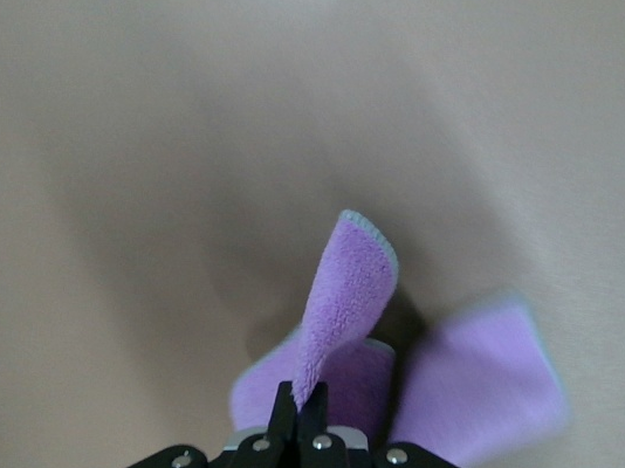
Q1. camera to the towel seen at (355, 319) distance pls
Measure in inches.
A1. about 6.4 in

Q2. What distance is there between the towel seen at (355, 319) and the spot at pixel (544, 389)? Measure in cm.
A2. about 13.0 cm

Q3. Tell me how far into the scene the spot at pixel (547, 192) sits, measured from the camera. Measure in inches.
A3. about 9.3 in

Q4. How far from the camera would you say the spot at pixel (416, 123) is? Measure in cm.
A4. about 25.8 cm

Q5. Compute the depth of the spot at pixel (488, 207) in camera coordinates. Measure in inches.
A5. about 9.7 in

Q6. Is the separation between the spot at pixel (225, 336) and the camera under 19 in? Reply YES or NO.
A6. YES

